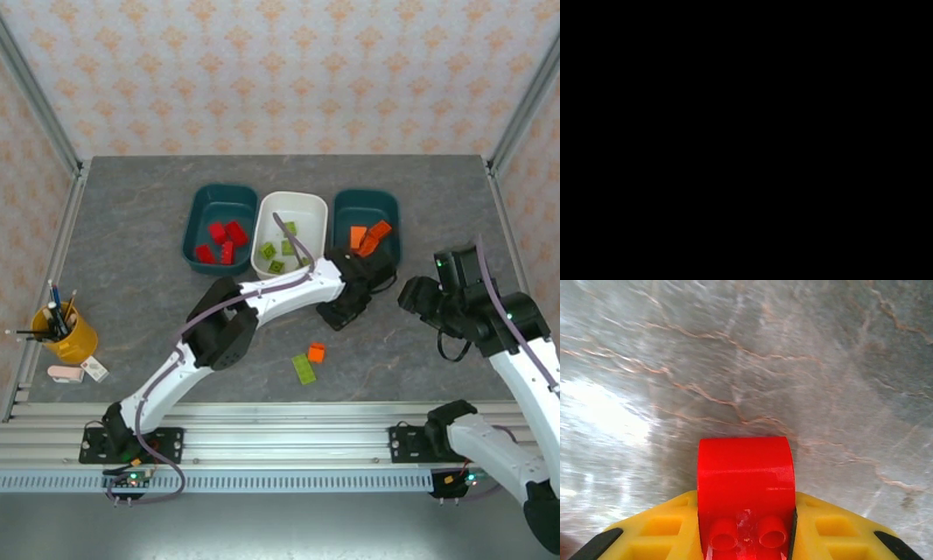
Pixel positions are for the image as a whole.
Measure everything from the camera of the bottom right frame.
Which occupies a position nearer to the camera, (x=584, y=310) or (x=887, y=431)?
(x=584, y=310)

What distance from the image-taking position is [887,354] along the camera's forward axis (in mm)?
82

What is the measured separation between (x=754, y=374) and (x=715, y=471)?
0.114 feet

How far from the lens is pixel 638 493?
91 millimetres

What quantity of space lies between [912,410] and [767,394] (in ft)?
0.200

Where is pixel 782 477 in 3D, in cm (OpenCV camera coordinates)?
(1.2, 1.8, 7.3)

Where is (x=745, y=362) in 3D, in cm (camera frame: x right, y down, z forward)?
(0.1, -2.0, 7.6)

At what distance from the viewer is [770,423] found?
86 millimetres

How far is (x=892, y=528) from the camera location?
0.393ft

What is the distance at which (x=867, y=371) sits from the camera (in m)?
0.083

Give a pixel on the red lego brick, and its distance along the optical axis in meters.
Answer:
[745, 481], 0.071 meters

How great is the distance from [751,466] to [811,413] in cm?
3.3

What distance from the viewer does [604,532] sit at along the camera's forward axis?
0.200 feet

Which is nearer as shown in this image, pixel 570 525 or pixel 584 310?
pixel 584 310

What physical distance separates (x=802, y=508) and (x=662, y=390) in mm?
61

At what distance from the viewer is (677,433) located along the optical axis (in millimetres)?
83

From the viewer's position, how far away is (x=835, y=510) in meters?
0.074
